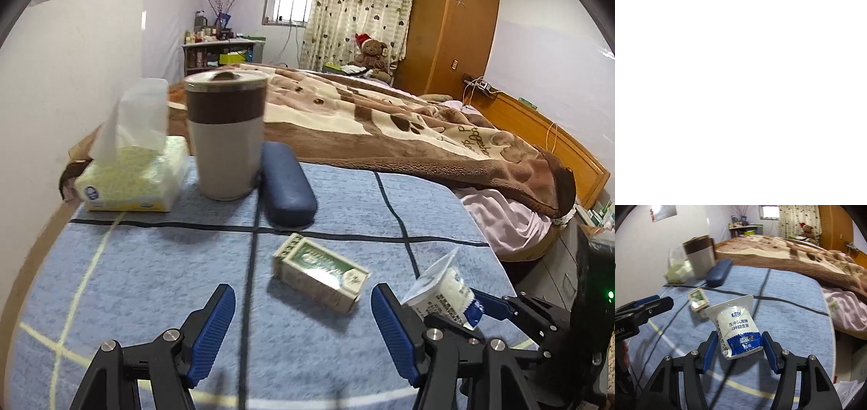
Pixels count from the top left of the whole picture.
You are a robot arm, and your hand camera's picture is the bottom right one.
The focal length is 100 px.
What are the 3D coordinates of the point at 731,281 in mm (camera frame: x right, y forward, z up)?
(-19, 246, 72)

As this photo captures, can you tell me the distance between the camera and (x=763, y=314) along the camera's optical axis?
0.537 feet

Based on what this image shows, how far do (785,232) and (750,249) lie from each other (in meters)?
1.947

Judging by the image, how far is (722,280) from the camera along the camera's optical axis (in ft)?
0.776

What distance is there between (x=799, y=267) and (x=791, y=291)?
247mm

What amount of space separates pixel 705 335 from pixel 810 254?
0.852 m

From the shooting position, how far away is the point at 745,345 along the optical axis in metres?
0.092

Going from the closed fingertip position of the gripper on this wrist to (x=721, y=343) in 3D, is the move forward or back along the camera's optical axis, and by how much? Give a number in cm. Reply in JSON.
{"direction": "back", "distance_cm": 2.7}

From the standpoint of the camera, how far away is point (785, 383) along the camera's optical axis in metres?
0.043

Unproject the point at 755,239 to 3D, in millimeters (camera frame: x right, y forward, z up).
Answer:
(194, 894, 799)

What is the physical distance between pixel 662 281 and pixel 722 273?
1229 millimetres

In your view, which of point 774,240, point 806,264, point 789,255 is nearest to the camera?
point 806,264

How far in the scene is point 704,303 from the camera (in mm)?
159

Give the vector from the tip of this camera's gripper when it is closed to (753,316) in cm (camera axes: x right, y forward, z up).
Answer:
(2.4, 3.5, 2.4)

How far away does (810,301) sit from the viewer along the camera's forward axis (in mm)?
166

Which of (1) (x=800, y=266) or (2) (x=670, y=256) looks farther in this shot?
(1) (x=800, y=266)

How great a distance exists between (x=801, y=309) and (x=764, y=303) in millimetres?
76

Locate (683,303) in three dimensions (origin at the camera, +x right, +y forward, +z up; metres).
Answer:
(-0.141, 0.218, 0.014)

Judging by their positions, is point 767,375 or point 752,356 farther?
point 752,356

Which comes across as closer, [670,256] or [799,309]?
[799,309]

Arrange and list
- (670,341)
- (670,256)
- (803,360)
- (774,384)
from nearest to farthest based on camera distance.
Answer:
1. (803,360)
2. (774,384)
3. (670,341)
4. (670,256)

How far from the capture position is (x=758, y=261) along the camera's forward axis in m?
0.430

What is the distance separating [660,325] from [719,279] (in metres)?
0.191

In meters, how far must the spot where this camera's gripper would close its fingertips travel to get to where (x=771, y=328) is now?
0.053

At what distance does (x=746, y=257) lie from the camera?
0.487 m

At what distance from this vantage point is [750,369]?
10.8cm

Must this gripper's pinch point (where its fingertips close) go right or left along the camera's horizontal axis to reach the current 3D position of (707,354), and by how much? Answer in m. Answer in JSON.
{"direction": "left", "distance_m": 0.029}
